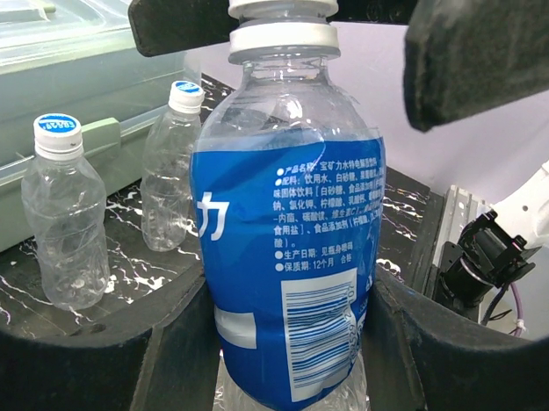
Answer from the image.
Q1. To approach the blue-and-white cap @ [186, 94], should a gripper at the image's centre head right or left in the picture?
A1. left

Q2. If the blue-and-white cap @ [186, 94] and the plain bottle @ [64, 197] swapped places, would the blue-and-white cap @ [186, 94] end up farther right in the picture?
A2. no

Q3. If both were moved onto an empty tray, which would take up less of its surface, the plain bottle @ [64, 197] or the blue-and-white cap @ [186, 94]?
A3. the blue-and-white cap

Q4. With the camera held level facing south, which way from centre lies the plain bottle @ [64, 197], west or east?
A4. east

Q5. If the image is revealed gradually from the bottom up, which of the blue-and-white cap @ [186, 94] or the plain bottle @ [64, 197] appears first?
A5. the plain bottle

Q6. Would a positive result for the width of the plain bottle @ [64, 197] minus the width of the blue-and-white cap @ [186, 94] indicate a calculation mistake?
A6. no

